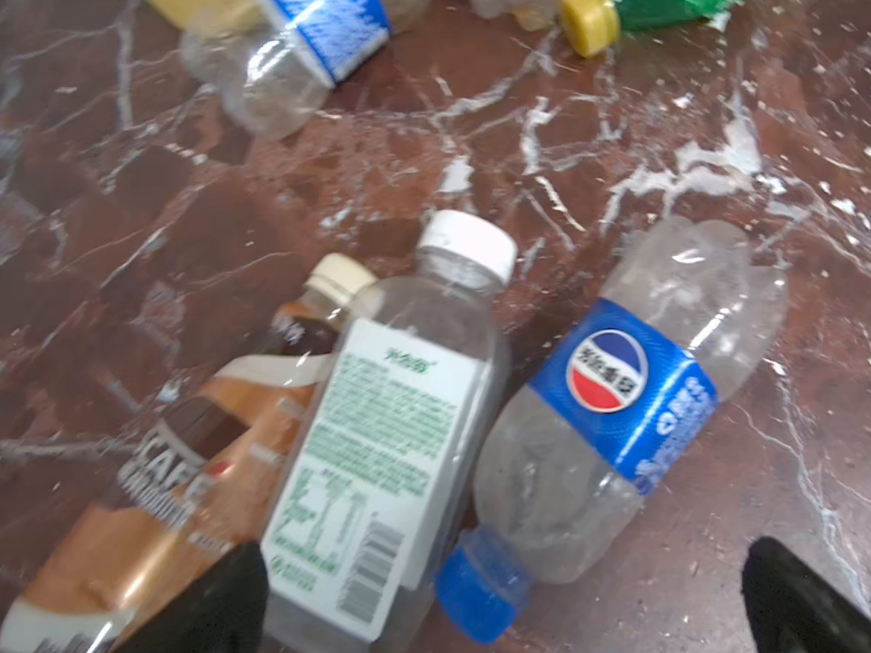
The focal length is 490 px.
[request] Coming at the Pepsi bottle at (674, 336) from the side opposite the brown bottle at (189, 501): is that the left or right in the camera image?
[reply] Right.
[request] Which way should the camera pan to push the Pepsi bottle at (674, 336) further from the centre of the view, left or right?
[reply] Left.
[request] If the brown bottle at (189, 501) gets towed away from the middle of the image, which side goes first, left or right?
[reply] Left.
